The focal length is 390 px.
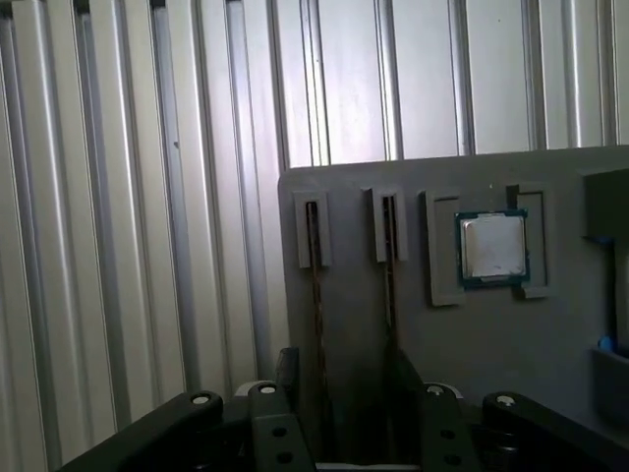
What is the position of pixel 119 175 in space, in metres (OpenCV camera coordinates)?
(-0.105, -0.035, 0.206)

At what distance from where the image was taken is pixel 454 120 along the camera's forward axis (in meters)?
0.208

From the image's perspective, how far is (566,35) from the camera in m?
0.207

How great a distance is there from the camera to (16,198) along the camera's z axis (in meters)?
0.206

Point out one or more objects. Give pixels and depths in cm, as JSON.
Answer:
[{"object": "ram", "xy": [314, 286], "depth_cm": 19.9}, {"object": "square chip", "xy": [494, 247], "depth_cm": 19.2}, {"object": "ribbed worktop", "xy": [117, 198], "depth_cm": 20.7}, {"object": "gray holder", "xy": [472, 343], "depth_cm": 20.5}]

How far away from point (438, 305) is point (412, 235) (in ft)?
0.131

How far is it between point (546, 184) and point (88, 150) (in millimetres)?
238

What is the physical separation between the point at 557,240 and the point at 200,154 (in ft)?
0.639

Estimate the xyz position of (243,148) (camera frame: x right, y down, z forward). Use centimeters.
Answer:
(-3.8, -4.9, 20.7)

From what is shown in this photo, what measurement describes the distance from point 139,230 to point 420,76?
0.172 metres

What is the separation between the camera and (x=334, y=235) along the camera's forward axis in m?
0.199

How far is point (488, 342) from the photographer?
205 millimetres

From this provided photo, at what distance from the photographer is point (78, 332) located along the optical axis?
209mm

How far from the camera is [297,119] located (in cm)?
20.7

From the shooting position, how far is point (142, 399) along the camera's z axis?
211 millimetres
